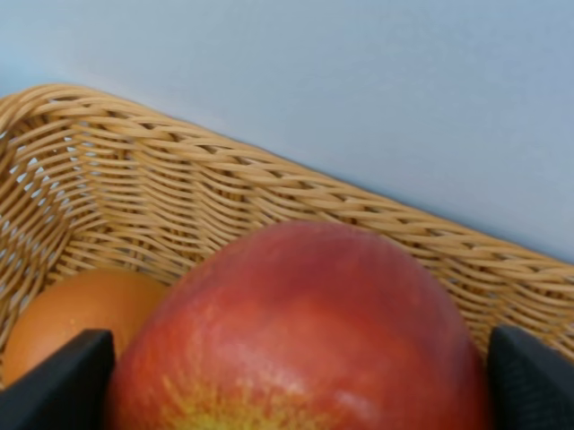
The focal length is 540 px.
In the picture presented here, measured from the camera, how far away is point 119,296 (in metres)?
0.191

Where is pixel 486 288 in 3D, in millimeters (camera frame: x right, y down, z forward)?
(69, 25, 193)

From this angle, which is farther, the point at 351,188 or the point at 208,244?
the point at 208,244

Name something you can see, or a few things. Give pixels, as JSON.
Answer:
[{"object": "apple", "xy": [306, 331]}]

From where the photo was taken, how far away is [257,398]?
0.079m

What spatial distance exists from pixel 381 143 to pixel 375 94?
0.079 ft

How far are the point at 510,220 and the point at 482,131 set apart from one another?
48 mm

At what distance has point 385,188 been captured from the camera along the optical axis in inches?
8.52

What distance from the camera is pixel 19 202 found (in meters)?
0.213

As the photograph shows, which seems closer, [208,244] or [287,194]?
[287,194]

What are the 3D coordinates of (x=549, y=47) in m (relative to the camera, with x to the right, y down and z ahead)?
(0.068, -0.044, 0.144)

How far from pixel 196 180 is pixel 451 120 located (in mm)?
95

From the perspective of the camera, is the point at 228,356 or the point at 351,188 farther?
the point at 351,188

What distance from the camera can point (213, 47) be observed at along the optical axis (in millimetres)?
186

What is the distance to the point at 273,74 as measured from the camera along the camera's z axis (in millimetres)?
186

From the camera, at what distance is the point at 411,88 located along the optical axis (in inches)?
6.70

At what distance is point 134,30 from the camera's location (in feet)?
0.633

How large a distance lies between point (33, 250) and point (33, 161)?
3.7cm
